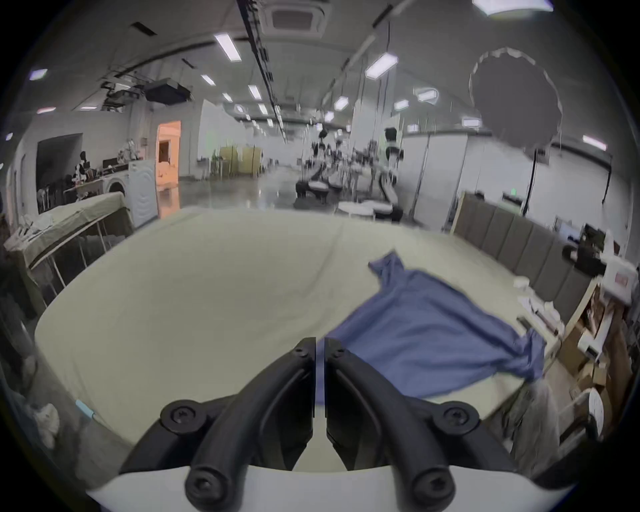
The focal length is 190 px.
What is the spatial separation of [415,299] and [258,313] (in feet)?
1.238

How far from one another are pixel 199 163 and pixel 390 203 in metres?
6.250

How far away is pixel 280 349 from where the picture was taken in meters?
0.278

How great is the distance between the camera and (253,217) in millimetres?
893

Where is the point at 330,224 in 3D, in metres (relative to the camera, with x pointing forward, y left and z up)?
(0.940, -0.051, 0.162)

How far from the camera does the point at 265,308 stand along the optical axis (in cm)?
36.0

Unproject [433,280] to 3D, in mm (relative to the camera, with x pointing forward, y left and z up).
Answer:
(547, -370, -77)

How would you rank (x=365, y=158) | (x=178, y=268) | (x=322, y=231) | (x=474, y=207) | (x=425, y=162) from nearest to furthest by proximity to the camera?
(x=178, y=268), (x=322, y=231), (x=474, y=207), (x=365, y=158), (x=425, y=162)

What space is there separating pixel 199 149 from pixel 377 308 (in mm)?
7249

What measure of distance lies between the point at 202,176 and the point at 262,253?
6.820 m

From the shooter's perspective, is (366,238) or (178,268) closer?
(178,268)

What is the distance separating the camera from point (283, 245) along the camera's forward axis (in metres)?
0.635

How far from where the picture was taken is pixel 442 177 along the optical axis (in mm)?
2521

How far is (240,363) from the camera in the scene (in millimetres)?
242

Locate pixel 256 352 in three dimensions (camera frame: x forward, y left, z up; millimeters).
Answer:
(266, 101, -153)

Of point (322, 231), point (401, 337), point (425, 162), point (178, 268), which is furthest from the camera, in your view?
point (425, 162)

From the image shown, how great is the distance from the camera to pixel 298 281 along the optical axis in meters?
0.461

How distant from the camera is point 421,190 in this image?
10.096ft

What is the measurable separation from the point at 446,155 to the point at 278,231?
10.350 feet

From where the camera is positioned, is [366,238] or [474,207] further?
[474,207]

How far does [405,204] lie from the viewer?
3.613m

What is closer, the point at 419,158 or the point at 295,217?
the point at 295,217

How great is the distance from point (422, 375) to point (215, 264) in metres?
0.544
